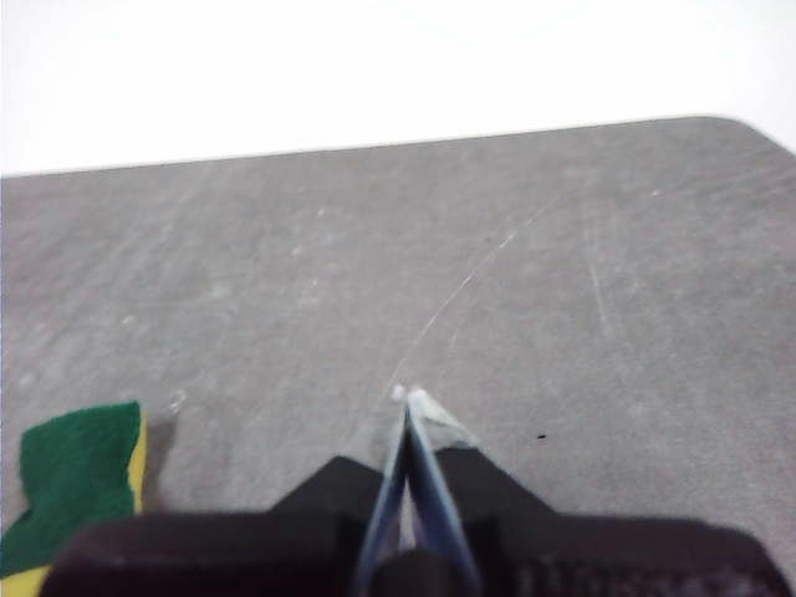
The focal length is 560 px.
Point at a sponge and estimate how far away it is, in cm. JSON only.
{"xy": [81, 463], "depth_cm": 30.8}
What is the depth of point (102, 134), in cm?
76.0
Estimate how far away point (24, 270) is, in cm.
56.1
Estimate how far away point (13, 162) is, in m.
0.777
